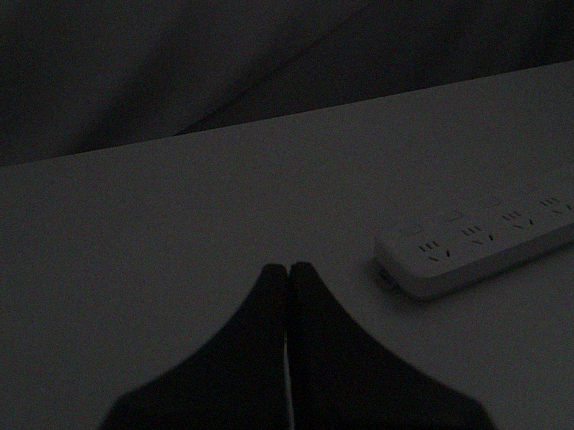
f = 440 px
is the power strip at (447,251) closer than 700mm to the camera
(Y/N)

Y

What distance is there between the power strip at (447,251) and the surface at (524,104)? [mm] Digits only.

408

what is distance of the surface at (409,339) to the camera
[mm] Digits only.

320

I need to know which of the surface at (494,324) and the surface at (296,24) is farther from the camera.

surface at (296,24)

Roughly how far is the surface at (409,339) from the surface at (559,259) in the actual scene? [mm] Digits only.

157

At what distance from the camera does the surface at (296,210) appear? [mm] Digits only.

476

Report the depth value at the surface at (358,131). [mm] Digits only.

626

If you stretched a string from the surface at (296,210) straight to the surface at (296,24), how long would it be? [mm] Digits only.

548

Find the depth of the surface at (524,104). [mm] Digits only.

646

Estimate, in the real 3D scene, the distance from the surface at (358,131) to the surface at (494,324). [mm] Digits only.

358

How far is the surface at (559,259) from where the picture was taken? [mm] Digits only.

372

